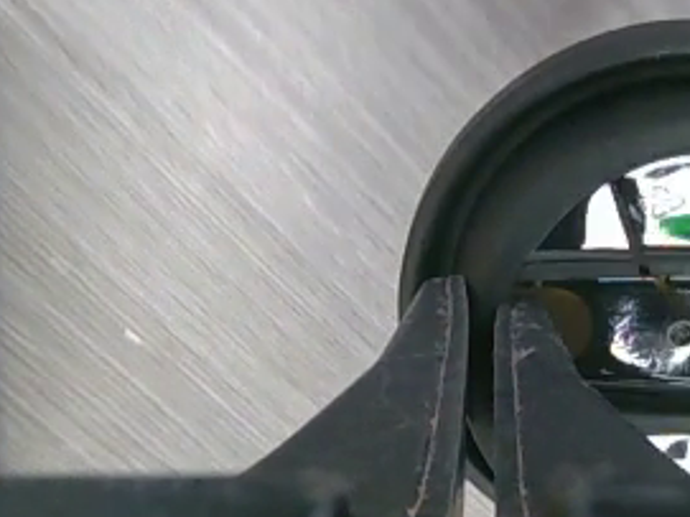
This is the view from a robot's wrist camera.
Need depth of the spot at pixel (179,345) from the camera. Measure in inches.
~14.2 in
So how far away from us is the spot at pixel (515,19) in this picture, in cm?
~31.9 cm
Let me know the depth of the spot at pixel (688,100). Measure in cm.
~13.6 cm
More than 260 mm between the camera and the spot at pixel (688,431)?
no
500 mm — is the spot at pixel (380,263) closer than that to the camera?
yes
